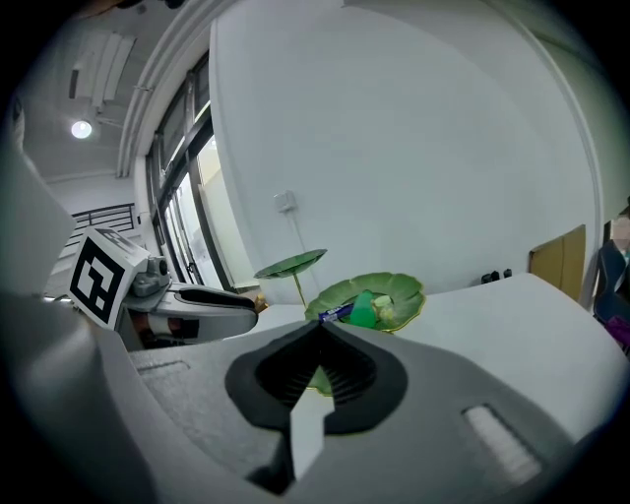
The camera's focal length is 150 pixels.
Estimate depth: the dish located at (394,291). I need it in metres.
approximately 0.253 m
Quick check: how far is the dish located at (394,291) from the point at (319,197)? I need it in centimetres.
approximately 49.3 cm
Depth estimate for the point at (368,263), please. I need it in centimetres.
approximately 60.8 cm
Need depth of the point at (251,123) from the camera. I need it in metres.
approximately 0.640 m
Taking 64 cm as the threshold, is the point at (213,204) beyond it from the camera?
yes
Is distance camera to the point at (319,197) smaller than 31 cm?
no
